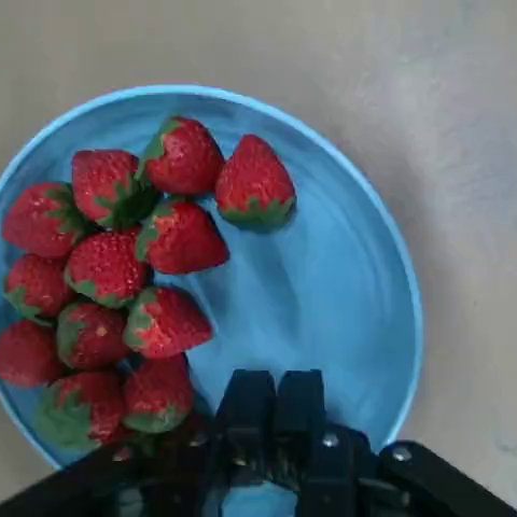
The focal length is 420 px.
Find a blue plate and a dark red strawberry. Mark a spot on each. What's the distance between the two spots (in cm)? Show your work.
Blue plate: at (319, 293), depth ≈ 18.5 cm
Dark red strawberry: at (25, 360), depth ≈ 18.1 cm
Offset in the image plane ≈ 13.2 cm
Depth offset = 18.5 − 18.1 = 0.4 cm
Total distance = √(offset in the image plane² + depth offset²) = √(13.2² + 0.4²) = 13.2 cm
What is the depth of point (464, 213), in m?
0.17
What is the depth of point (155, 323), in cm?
16.8
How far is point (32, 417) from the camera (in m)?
0.20
